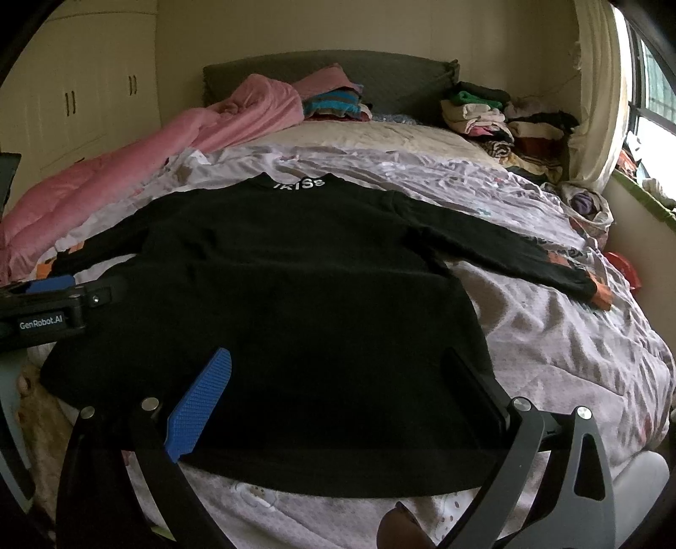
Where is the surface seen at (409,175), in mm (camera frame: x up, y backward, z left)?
(228, -536, -165)

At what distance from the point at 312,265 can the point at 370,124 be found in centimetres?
143.7

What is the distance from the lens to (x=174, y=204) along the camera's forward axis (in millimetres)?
379

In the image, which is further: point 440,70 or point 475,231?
point 440,70

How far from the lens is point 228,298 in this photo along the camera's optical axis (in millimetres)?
225

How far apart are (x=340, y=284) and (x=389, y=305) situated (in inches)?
1.97

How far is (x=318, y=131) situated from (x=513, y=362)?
1.245m

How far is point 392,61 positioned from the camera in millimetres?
1476

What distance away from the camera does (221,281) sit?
24.1 centimetres

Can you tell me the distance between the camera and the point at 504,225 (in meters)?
0.369

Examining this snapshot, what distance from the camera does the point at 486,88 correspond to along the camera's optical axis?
3.971 feet

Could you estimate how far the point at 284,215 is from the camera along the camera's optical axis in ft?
1.177

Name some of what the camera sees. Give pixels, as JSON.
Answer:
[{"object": "pale patterned sheet", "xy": [571, 359]}]

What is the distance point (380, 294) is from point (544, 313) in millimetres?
190

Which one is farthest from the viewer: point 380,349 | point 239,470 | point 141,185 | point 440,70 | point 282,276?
point 440,70

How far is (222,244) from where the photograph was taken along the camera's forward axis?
0.299 meters

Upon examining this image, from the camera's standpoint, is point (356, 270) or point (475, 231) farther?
point (475, 231)

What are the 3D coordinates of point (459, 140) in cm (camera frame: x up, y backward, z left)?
(75.5, -117.3, -67.9)
